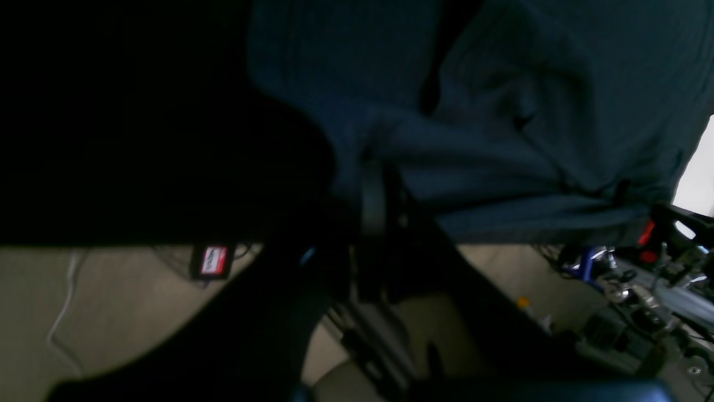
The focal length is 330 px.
**Question:** When you look at this photo, can you tell me which of the two, the point at (206, 287) or the point at (364, 329), is positioned farther away from the camera that took it? Reply in plain English.
**Answer:** Between the point at (206, 287) and the point at (364, 329), the object deeper in the scene is the point at (206, 287).

**Question:** farther from camera: the spot near (212, 259) than the point at (250, 30)? Write 1 for yes and 0 for no.
**Answer:** 1

**Question:** Can you measure the point at (187, 283) to the spot near (212, 259)? [mm] Reply in plain English.
**Answer:** The actual distance between the point at (187, 283) and the spot near (212, 259) is close to 136 millimetres.

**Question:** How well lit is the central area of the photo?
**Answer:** The central area is very dark, with much of its detail lost in shadow.

**Question:** what is distance of the point at (112, 300) to the camera
[mm] Reply in plain English.
**Answer:** The depth of the point at (112, 300) is 852 millimetres.

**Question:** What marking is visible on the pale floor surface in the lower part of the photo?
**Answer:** The pale surface is marked with scattered small dark specks.

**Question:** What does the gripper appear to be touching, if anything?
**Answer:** The dark gripper appears to be in contact with dark blue fabric, although the shadows make this difficult to confirm.

